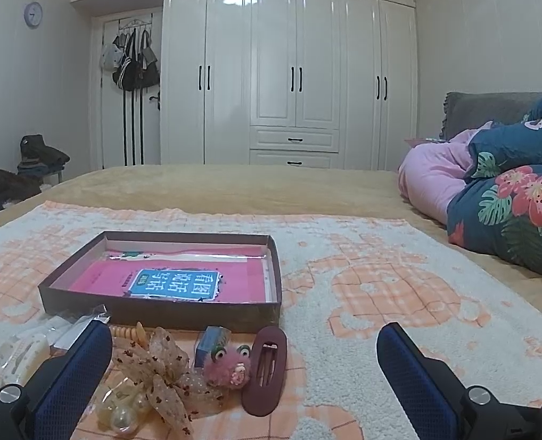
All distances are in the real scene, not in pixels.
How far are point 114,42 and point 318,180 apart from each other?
2.93 m

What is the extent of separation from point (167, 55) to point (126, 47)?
809 mm

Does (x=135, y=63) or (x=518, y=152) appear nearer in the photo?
(x=518, y=152)

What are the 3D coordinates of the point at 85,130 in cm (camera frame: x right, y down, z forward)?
(-198.8, -100.6, 304.6)

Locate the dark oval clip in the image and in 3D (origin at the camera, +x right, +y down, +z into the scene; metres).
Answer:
(266, 373), at (-0.002, 0.131, 0.257)

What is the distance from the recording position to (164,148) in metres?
2.75

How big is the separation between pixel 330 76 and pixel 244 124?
88.8 centimetres

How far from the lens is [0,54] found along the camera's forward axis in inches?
59.12

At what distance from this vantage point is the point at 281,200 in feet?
3.28

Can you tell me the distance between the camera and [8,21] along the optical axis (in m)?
1.48

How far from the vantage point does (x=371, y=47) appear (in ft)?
8.55

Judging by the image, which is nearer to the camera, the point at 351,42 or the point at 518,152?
the point at 518,152

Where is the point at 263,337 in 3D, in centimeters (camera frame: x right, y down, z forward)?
(-0.7, 11.6, 31.0)

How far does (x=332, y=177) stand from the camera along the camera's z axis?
1559mm

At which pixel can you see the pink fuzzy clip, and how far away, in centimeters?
(228, 369), 23.9 centimeters

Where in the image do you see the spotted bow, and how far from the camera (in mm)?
(169, 378), 237 mm

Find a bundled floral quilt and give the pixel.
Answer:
(534,187)

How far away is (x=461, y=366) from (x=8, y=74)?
9.265 ft

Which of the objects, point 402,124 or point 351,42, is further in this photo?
point 402,124

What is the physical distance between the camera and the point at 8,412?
0.150ft

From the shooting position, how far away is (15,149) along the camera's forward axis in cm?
189.9
